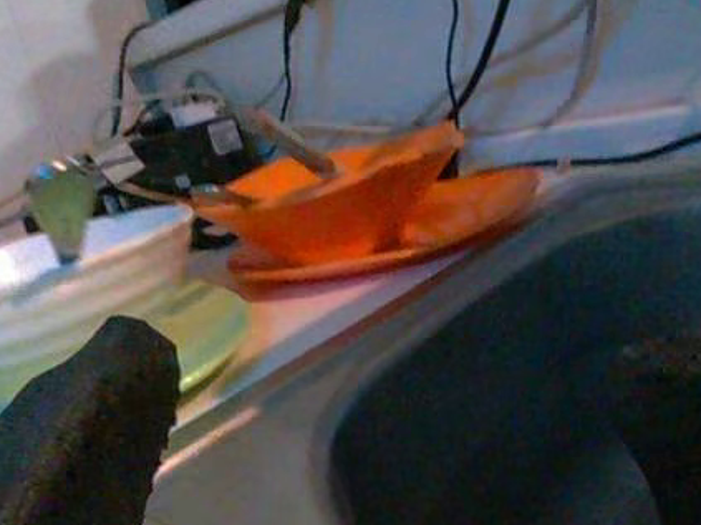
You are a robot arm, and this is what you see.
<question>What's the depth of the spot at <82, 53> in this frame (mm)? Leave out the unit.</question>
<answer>867</answer>
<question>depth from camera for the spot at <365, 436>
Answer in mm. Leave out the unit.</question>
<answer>249</answer>
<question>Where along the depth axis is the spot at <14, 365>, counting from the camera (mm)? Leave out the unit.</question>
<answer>263</answer>
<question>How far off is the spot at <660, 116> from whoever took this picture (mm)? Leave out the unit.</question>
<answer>486</answer>
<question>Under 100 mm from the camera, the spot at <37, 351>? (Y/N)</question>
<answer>N</answer>
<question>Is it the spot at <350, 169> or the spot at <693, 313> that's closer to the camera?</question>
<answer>spot at <693, 313></answer>
